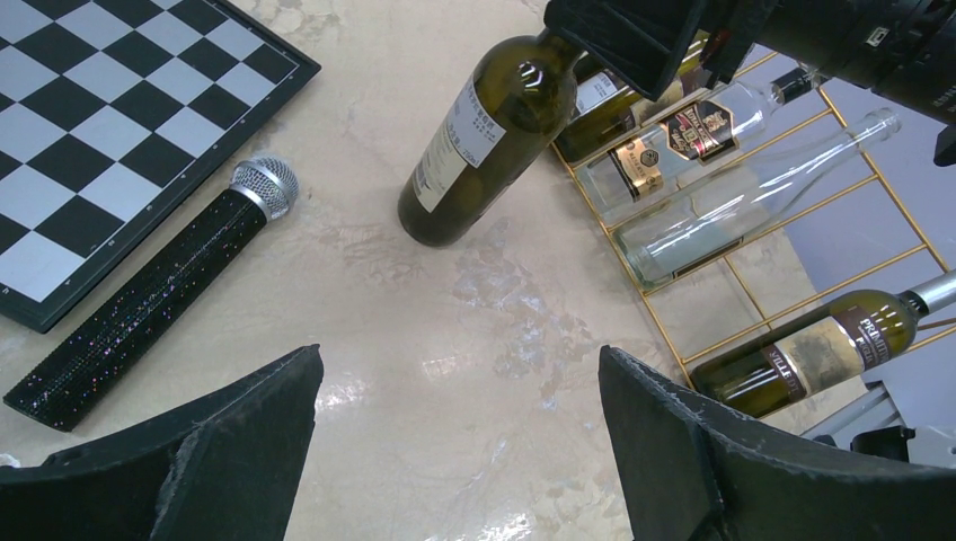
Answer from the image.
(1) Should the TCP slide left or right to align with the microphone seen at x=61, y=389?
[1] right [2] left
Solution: [2] left
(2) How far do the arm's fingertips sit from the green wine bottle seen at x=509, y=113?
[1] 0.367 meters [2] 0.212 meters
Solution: [2] 0.212 meters
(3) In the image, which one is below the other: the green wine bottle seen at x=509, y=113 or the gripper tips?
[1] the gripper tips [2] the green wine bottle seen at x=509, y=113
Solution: [1] the gripper tips
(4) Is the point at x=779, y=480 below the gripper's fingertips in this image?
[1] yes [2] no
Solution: [1] yes
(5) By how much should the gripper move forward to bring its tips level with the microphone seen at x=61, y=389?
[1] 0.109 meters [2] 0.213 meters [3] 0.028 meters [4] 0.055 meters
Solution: [4] 0.055 meters
